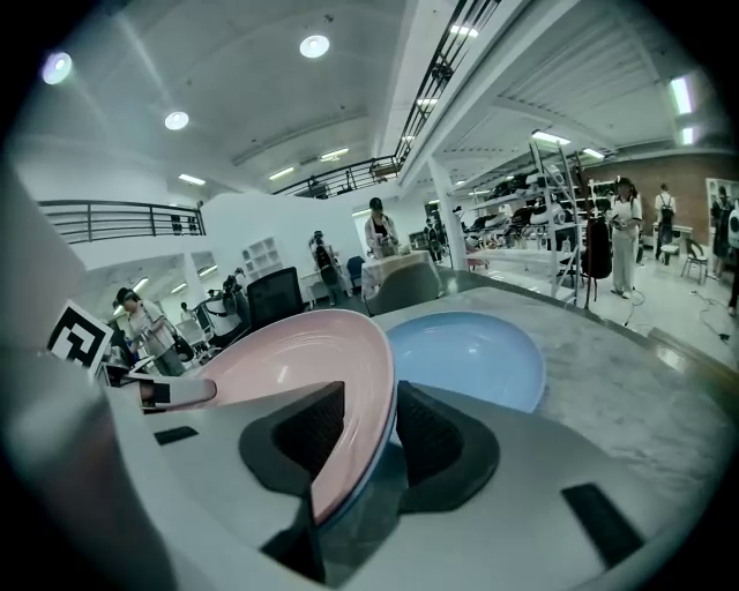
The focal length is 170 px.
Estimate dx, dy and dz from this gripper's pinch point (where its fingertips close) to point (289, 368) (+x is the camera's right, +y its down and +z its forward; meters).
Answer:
(-0.081, 0.024, 0.064)

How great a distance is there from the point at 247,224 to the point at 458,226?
4.561m

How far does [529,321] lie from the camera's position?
250 mm

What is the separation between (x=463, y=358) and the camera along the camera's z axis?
23.8 cm

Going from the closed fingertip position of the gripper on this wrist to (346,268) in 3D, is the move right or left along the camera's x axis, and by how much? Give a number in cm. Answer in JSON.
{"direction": "left", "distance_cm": 53.0}

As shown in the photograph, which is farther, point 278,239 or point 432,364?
point 278,239

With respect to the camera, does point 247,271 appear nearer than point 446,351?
No

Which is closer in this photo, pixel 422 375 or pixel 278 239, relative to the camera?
pixel 422 375

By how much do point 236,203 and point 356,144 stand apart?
6.003m

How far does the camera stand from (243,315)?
3.402 meters

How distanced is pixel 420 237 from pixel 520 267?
11.516ft

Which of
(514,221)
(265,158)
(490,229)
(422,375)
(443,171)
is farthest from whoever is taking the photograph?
(265,158)

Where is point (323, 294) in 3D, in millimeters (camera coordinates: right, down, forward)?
(-1140, -49, 4165)

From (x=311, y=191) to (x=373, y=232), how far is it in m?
3.971

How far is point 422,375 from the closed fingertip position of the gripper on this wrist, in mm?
165

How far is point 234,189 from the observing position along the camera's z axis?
16.001 feet

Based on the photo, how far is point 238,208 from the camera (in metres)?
3.303

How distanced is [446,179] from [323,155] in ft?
20.646

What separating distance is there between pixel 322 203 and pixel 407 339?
4.120 metres

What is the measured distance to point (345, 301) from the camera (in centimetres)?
361.2

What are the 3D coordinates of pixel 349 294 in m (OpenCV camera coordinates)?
(-0.471, -0.044, 3.812)

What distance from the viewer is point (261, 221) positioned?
3447 millimetres

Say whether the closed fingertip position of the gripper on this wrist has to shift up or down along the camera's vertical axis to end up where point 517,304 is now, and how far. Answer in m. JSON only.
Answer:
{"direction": "up", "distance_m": 0.037}

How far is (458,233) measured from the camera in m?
2.955

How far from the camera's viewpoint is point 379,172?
491.9 centimetres

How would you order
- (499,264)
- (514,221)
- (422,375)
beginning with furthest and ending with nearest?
(499,264)
(514,221)
(422,375)

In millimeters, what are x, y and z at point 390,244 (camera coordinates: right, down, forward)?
(257, -674, 2164)
